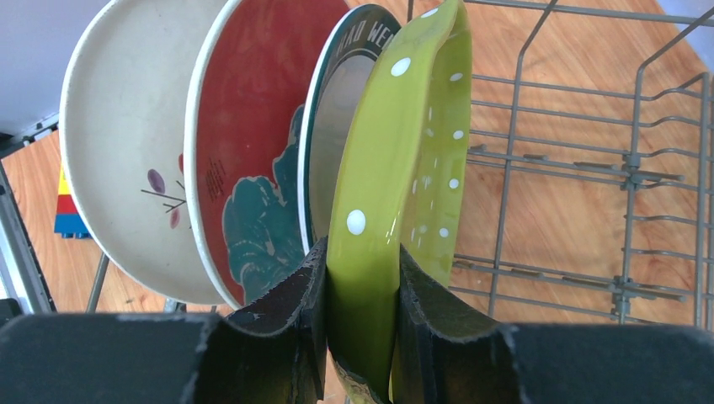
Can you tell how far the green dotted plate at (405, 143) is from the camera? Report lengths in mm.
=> 94mm.
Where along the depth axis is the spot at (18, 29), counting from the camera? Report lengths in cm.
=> 34.8cm.
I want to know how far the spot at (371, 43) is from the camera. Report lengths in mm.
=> 231mm.
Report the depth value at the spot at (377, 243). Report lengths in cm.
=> 9.6cm.
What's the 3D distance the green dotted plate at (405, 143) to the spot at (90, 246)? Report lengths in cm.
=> 42.0cm.
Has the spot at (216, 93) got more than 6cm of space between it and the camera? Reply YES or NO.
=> YES.
